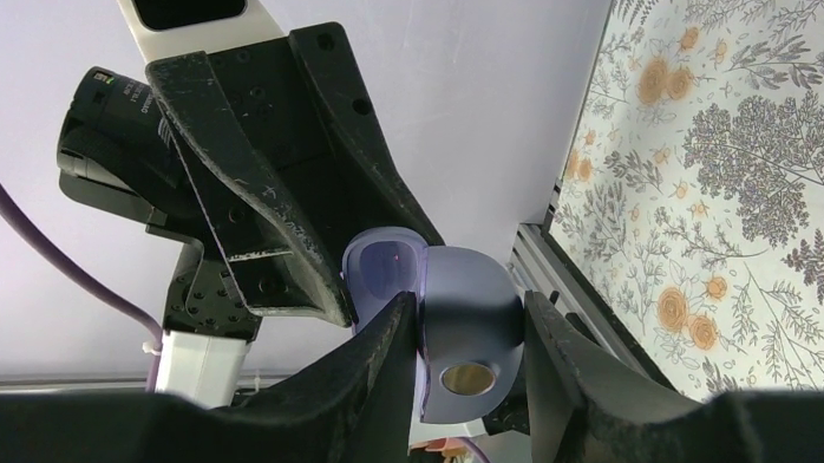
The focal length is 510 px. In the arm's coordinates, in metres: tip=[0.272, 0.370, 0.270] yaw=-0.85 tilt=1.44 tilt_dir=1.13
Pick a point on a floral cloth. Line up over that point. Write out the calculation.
Floral cloth: pixel (765, 178)
Spot straight below the gripper: right of the image
Offset right in the image ≈ -0.121 m
Offset up in the image ≈ 0.115 m
Image right, in the arm's axes = (cos(yaw), sin(yaw)) = (cos(-0.85), sin(-0.85)) = (0.660, -0.751)
Image up, in the arm's axes = (-sin(yaw), cos(yaw)) = (0.751, 0.660)
Move = offset right * image right + offset up * image up = -0.121 * (0.660, -0.751) + 0.115 * (0.751, 0.660) = (0.007, 0.167) m
Target = tip + move = (0.272, 0.370) + (0.007, 0.167) = (0.279, 0.537) m
Length of the move = sqrt(0.007^2 + 0.167^2) = 0.167 m
Lined up to begin with (within 0.02 m)? 0.167 >= 0.02, so no
